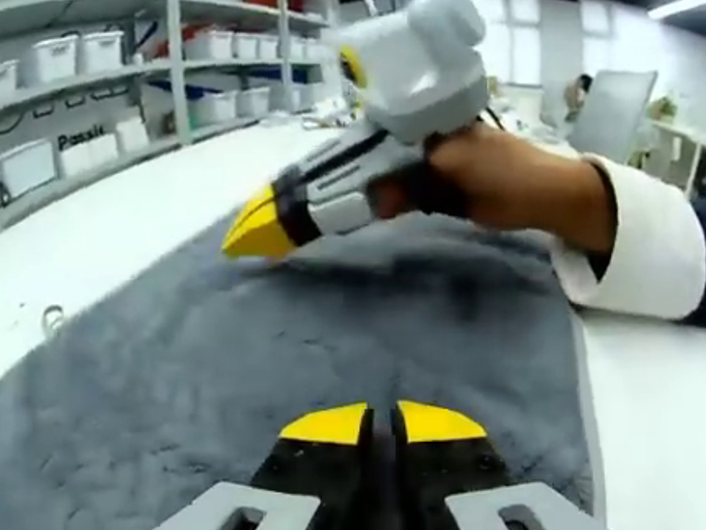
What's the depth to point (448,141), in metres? 0.186 m
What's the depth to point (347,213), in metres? 0.199 m
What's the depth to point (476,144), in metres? 0.186 m
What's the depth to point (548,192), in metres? 0.183 m
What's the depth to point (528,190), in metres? 0.185 m
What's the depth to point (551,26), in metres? 2.331 m
